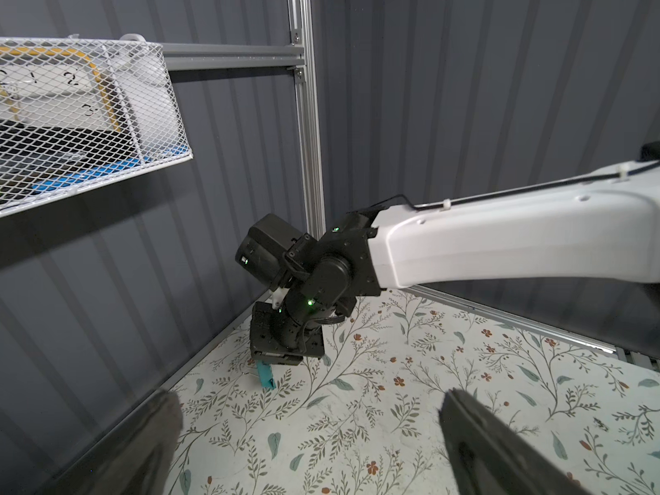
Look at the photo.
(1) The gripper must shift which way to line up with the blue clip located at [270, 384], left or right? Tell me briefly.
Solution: Left, no doubt.
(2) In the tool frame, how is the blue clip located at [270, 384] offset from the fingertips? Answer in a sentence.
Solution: The gripper should go 59 millimeters left, 298 millimeters down and 243 millimeters forward.
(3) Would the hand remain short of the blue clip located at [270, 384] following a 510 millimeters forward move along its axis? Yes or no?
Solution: no
